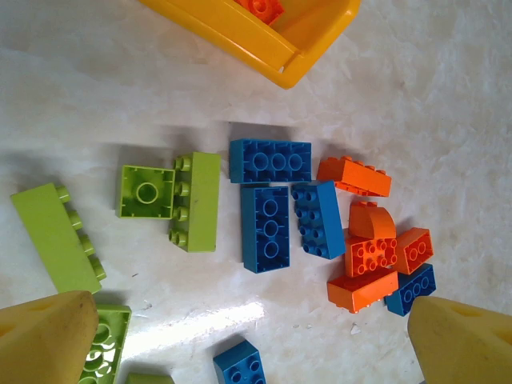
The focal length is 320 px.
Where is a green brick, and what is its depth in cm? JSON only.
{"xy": [146, 187], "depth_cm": 19.6}
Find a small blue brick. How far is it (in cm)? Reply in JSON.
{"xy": [257, 160], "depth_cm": 23.8}
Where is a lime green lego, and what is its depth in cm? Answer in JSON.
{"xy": [193, 232], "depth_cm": 19.8}
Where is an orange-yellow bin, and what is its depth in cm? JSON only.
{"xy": [282, 51], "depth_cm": 21.5}
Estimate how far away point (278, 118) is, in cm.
26.5
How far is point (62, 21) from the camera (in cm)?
18.5
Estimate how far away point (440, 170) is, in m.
0.39
